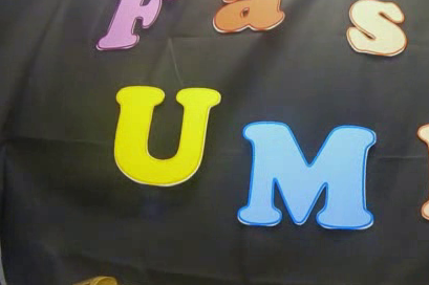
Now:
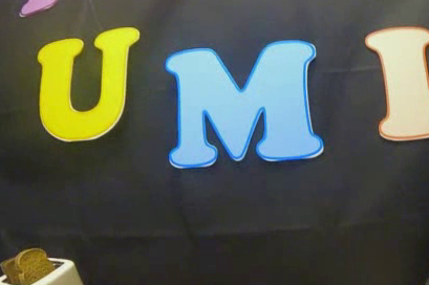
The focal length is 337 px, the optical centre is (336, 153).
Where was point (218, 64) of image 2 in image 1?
[291, 139]
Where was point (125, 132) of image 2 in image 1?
[198, 184]
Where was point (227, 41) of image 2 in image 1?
[299, 118]
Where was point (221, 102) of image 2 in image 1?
[290, 173]
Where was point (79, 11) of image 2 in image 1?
[160, 59]
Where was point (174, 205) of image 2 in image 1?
[236, 255]
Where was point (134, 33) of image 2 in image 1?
[216, 95]
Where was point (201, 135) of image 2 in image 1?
[269, 199]
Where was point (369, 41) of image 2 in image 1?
[421, 132]
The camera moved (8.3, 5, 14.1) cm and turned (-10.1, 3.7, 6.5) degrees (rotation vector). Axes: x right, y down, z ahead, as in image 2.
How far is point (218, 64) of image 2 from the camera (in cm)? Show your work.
Match in image 1: (291, 139)
Lens distortion: too large to triangulate
Depth ≈ 71.0 cm
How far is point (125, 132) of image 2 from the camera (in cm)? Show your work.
Match in image 1: (198, 184)
Lens distortion: too large to triangulate
Depth ≈ 67.2 cm
